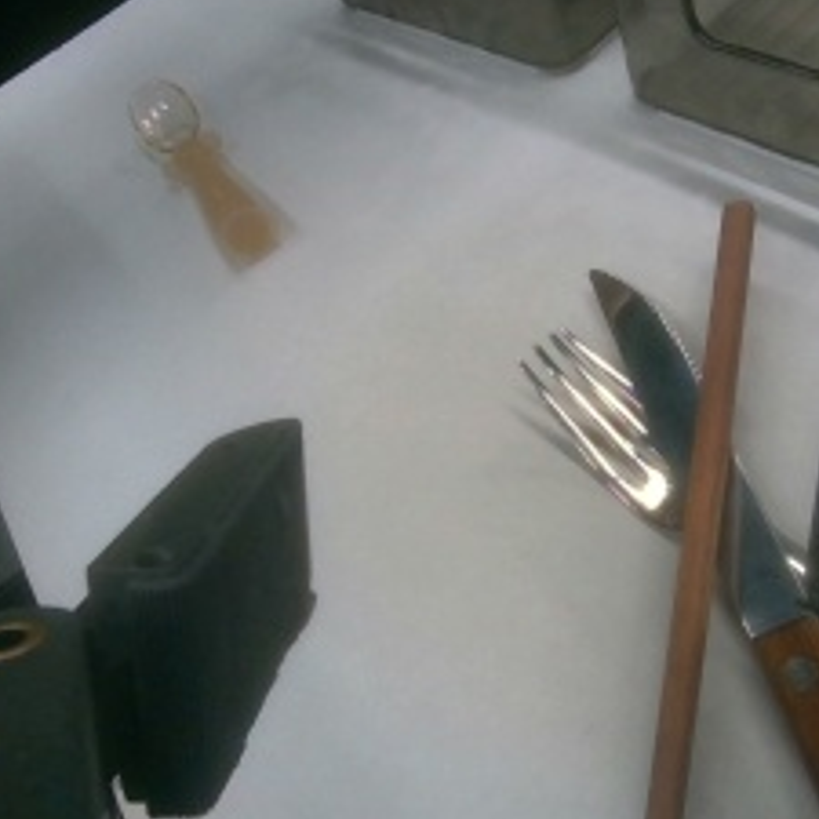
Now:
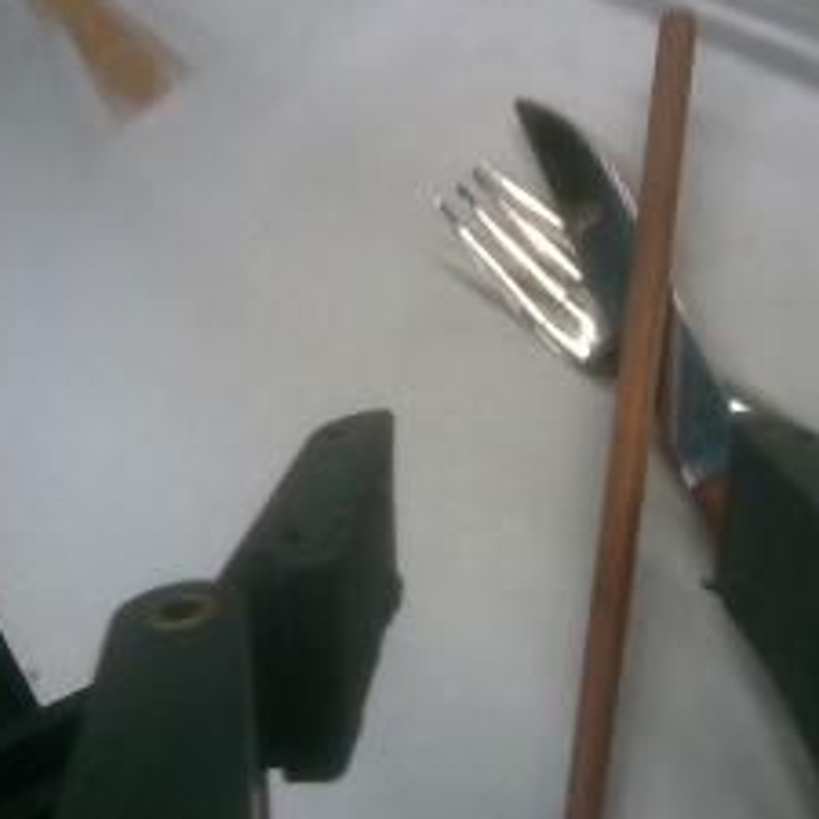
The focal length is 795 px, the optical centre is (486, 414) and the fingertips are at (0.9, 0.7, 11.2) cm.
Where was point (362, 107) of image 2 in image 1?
[450, 270]
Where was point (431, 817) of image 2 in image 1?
out of view
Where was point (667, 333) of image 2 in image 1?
[729, 489]
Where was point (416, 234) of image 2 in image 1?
[496, 387]
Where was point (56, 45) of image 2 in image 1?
[183, 204]
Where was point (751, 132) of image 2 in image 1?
[807, 306]
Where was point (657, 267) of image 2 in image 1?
[720, 426]
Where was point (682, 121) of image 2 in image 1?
[743, 294]
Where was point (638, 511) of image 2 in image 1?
[704, 638]
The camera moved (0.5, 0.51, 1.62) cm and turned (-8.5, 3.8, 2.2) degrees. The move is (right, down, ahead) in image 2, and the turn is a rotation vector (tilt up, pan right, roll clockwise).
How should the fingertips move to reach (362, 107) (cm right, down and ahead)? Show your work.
Match in image 1: (450, 270)
Lens distortion: small
With the camera's turn undone = (450, 270) rotated by (8.5, -3.8, -2.2) degrees = (386, 145)
Disparity in y = 145 - 107 = 38 px
Pixels from centre = 145 - 414 = -269 px
Depth = (focal length * move down - pixels from centre * move ahead) / disparity = (795 * 0.51 - (-269) * 1.62) / 38 = (405.45 - (-435.78)) / 38 = 841.23 / 38 = 22.1 cm
Right of the camera = (x - centre x) * depth / focal length = (362 - 486) * 22.1 / 795 = -3.4 cm
Down from the camera = (y - centre y) * depth / focal length = (107 - 414) * 22.1 / 795 = -8.5 cm
Offset = (right, down, depth) - fingertips = (-3.4, -8.5, 22.1) - (0.9, 0.7, 11.2) = (-4.3, -9.2, 10.9) cm
Would closing now pinch that exact spot? no
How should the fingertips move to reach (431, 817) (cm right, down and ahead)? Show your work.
Match in image 1: out of view, so can't triangulate
Depth by eye ≈ 14.0 cm
Right of the camera = (x - centre x) * depth / focal length = (431 - 486) * 14.0 / 795 = -1.0 cm
Down from the camera = (y - centre y) * depth / focal length = (817 - 414) * 14.0 / 795 = 7.1 cm
Offset = (right, down, depth) - fingertips = (-1.0, 7.1, 14.0) - (0.9, 0.7, 11.2) = (-1.9, 6.4, 2.8) cm
Would closing now pinch that exact spot? no
